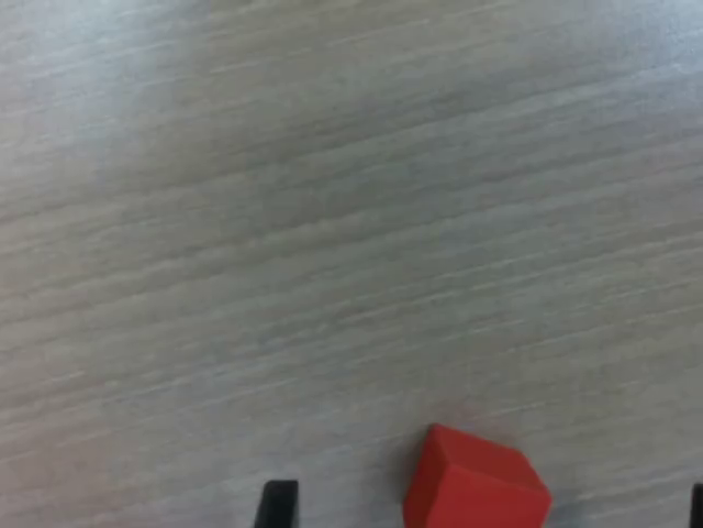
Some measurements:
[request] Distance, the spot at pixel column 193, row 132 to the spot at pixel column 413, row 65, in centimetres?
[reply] 5.6 centimetres.
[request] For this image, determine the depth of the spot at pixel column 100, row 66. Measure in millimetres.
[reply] 162 millimetres.
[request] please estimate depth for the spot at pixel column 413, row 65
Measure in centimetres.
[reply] 16.3 centimetres.
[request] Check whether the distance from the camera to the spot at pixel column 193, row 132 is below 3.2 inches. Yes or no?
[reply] No.
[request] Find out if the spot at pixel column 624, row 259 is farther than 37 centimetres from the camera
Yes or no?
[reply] No.
